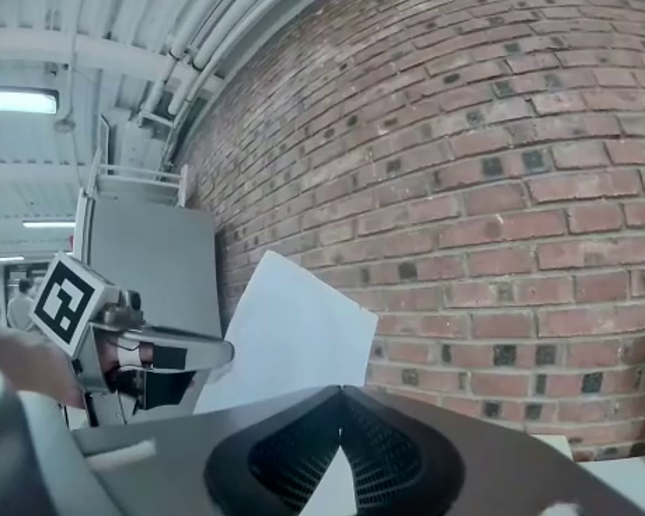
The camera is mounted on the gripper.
The spot at pixel (433, 331) appears at a camera distance of thirty-seven centimetres.
As for the spot at pixel (194, 135) and the spot at pixel (337, 147), the farther away is the spot at pixel (194, 135).
The spot at pixel (425, 459) sits four centimetres from the camera.
Between the spot at pixel (481, 139) and the spot at pixel (199, 112), the one more in the foreground is the spot at pixel (481, 139).
As far as I can tell, the spot at pixel (261, 241) is seventy-eight centimetres from the camera.
Measured in 3D, the distance from the spot at pixel (194, 135) to the spot at pixel (199, 112) is twenty centimetres.
